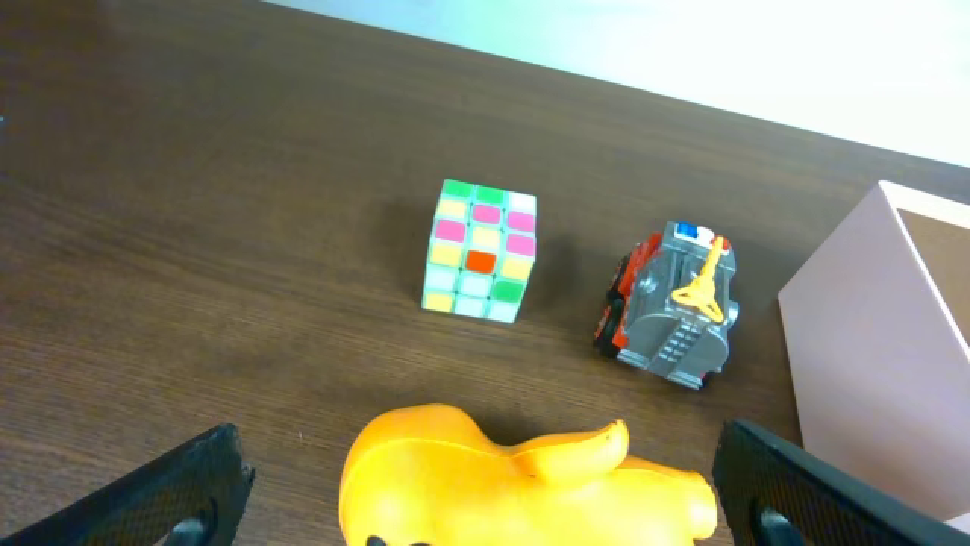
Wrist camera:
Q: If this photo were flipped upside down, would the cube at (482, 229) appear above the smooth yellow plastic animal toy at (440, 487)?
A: No
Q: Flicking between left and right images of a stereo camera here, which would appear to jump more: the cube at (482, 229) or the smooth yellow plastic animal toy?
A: The smooth yellow plastic animal toy
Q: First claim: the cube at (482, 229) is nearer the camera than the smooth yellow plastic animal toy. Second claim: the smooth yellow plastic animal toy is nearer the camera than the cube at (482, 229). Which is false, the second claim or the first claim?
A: The first claim
